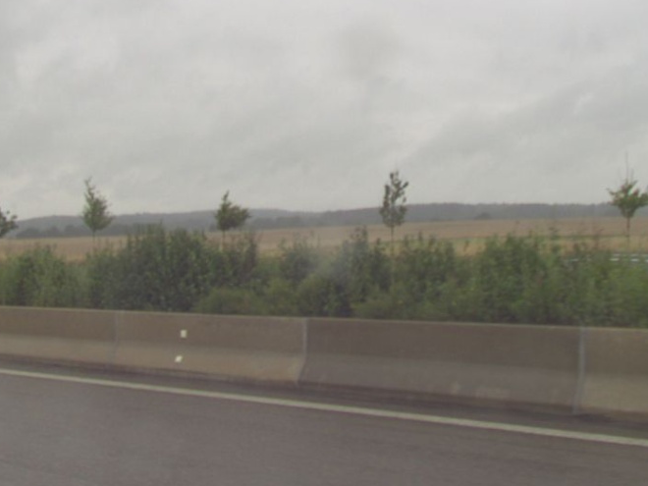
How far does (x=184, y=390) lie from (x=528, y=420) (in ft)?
15.5

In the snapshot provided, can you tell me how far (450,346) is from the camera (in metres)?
10.8

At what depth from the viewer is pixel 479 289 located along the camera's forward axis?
1113 centimetres

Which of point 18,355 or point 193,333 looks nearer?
point 193,333

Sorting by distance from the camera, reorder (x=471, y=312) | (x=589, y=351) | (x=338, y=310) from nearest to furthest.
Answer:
(x=589, y=351)
(x=471, y=312)
(x=338, y=310)

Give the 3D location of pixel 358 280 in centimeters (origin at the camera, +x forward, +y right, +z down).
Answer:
(1214, 41, 45)

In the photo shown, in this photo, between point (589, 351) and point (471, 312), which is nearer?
point (589, 351)

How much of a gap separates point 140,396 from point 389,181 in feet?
106

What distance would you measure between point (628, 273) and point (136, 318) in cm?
681

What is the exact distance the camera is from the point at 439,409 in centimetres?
1065

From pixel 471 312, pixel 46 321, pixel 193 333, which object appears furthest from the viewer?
pixel 46 321

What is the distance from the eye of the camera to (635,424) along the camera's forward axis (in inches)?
372

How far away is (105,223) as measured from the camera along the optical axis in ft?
177

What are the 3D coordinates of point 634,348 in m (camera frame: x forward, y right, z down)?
(9.63, 2.94, 0.98)

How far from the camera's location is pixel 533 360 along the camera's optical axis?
10.2 m

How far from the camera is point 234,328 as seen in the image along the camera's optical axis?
12686mm

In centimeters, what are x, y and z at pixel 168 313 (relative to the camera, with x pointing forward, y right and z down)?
(1392, -225, 99)

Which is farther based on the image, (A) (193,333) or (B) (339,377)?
(A) (193,333)

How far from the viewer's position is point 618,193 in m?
37.3

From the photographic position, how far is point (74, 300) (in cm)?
1567

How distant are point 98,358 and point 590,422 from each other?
7.37 meters

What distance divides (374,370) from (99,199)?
4505 centimetres

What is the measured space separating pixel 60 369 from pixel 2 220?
1911 inches
